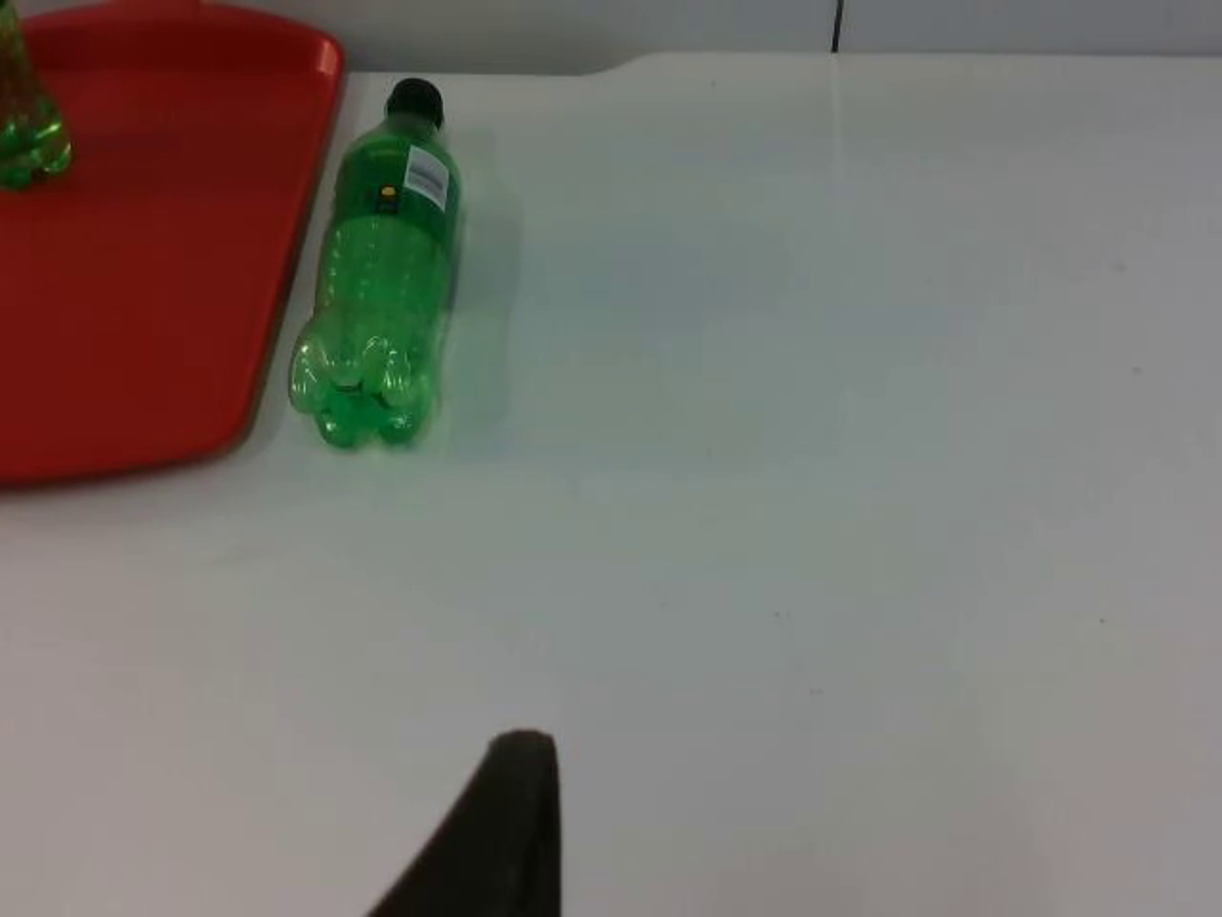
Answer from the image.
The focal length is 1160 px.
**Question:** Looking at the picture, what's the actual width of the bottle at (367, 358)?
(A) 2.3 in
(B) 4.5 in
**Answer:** A

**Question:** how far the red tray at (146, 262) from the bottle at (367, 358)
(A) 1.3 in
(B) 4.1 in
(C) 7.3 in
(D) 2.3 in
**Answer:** C

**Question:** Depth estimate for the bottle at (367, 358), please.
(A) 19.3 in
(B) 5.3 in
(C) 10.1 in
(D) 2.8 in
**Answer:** A

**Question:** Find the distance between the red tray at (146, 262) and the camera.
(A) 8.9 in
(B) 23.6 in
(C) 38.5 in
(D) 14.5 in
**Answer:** B

